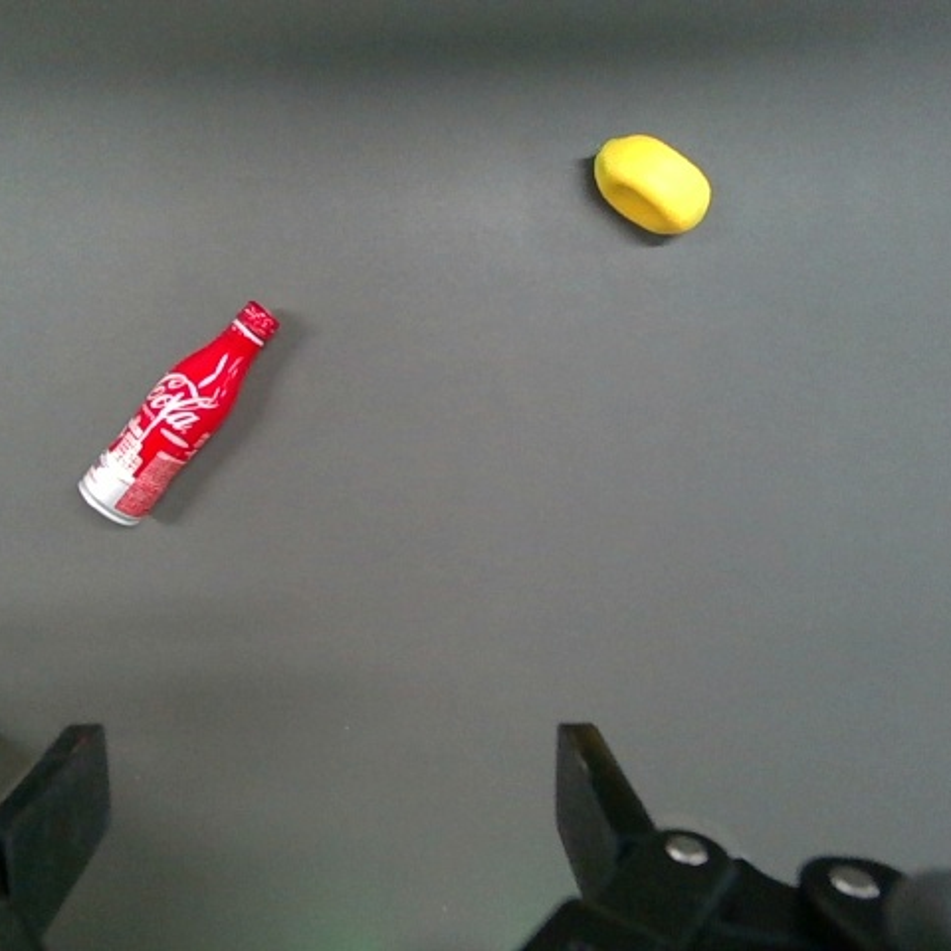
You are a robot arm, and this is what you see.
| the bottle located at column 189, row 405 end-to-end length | 0.189 metres |
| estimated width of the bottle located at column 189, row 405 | 0.050 metres |
